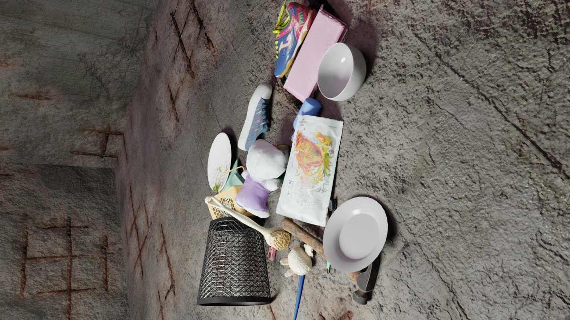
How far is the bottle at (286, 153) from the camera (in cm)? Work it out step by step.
Opposite edges: (279, 144), (282, 181)
Physical span ≈ 11.1 cm
Apparent span = √((282 - 279)² + (181 - 144)²) = 37 px
Focal length ≈ 410 px
Distance = focal length · physical span / apparent span = 410 · 11.1 / 37 = 123.0 cm
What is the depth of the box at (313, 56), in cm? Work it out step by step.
Opposite edges: (335, 17), (295, 97)
Physical span ≈ 24.3 cm
Apparent span = √((335 - 295)² + (97 - 17)²) = 89 px
Distance = focal length · physical span / apparent span = 410 · 24.3 / 89 = 111.9 cm
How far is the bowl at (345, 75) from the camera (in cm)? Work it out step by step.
Opposite edges: (341, 42), (341, 101)
Physical span ≈ 13.9 cm
Apparent span = 101 - 42 = 59 px
Distance = focal length · physical span / apparent span = 410 · 13.9 / 59 = 96.6 cm
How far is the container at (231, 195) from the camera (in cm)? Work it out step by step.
Opposite edges: (238, 166), (249, 216)
Physical span ≈ 16.7 cm
Apparent span = √((249 - 238)² + (216 - 166)²) = 51 px
Distance = focal length · physical span / apparent span = 410 · 16.7 / 51 = 134.3 cm
